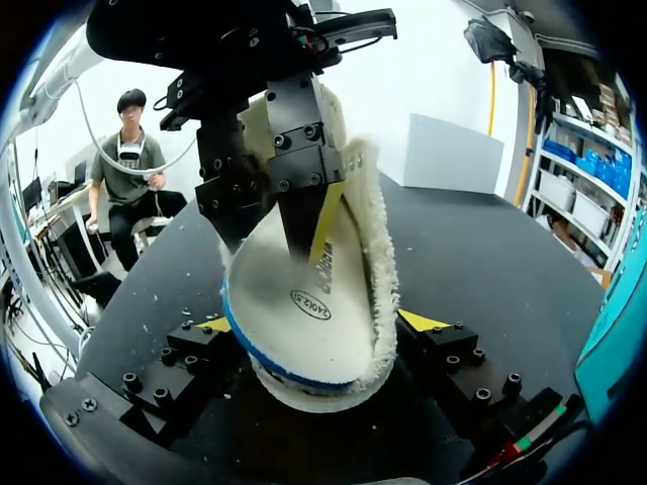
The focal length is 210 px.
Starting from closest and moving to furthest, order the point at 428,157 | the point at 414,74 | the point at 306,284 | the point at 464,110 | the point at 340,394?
the point at 340,394 < the point at 306,284 < the point at 428,157 < the point at 414,74 < the point at 464,110

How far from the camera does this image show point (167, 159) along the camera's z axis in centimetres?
130.7

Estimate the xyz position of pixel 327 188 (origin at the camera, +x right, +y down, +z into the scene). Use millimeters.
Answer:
(0, -20, 80)

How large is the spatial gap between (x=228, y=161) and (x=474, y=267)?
0.734 ft

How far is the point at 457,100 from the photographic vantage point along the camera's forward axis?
1.257 meters

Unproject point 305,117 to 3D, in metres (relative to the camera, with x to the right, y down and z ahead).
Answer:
(-0.008, -0.048, 0.074)

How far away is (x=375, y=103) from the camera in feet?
4.329

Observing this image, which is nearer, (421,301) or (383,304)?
(383,304)

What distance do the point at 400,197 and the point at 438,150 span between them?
5.62 inches

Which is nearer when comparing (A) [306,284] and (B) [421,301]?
(A) [306,284]

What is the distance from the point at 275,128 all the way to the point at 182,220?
240mm

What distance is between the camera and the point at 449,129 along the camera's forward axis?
321mm

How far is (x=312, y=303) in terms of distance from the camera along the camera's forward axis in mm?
81

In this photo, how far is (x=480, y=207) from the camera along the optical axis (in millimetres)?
318

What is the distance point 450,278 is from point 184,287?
0.736 ft

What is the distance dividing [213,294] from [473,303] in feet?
0.663

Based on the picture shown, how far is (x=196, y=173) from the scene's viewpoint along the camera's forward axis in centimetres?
142.7

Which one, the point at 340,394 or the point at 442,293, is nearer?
the point at 340,394

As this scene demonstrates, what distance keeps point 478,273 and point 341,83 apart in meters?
1.569

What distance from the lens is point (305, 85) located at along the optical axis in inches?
2.80

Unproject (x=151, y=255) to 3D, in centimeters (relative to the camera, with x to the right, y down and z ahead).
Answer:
(-19.0, 1.6, 17.5)

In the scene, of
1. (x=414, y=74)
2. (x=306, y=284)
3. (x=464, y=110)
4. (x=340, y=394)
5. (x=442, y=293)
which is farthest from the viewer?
(x=464, y=110)

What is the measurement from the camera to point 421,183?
1.240 feet
